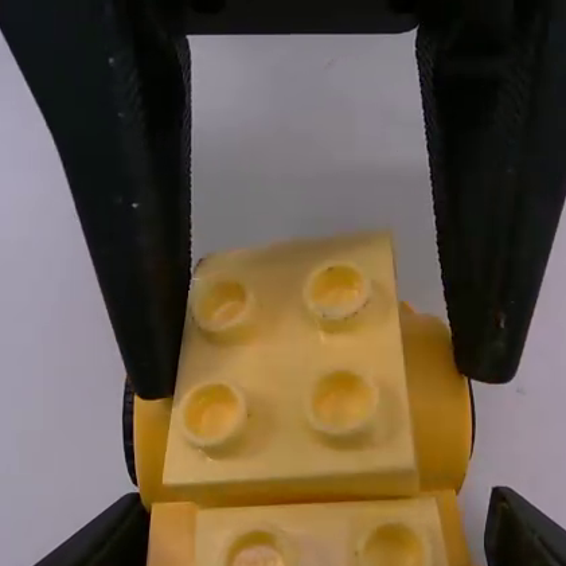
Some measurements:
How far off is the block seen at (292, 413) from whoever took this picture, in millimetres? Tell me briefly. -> The distance from the camera to the block seen at (292, 413) is 71 mm.
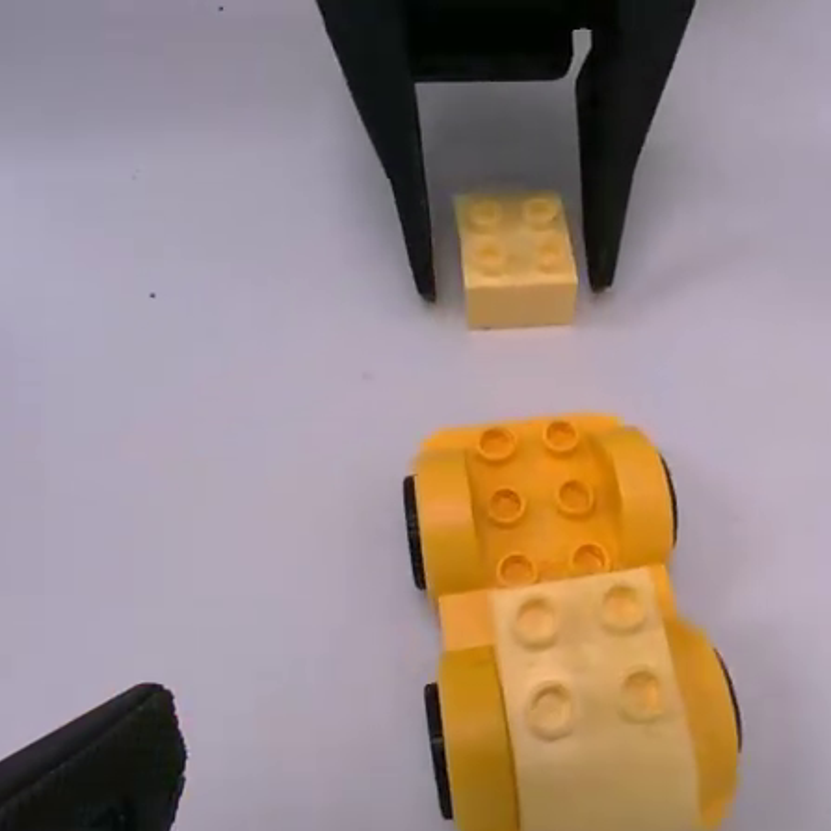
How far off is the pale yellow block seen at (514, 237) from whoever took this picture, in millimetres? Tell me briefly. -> The distance from the camera to the pale yellow block seen at (514, 237) is 210 mm.
